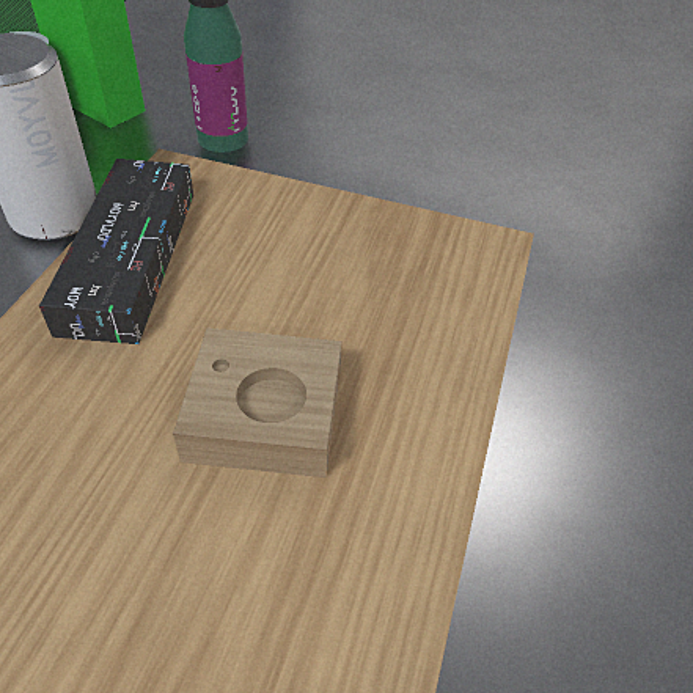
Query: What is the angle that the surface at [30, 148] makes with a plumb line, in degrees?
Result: 0
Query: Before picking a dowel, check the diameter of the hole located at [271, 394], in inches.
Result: 1.5
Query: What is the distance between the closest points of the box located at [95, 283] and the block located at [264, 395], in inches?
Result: 1.9
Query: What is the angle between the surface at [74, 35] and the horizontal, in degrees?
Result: 90
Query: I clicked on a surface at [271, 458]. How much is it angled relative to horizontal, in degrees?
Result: 90
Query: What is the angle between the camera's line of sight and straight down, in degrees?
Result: 43
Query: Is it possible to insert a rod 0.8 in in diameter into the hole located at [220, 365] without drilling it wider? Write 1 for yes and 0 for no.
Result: 0
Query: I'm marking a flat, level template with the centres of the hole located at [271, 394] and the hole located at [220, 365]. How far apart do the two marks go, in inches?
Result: 1.4
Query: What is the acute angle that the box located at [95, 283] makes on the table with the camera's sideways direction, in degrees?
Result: 86
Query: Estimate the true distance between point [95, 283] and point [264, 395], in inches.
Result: 5.3
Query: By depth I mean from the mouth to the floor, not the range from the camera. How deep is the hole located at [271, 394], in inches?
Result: 0.4
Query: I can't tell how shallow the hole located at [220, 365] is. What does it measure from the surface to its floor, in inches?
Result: 0.2
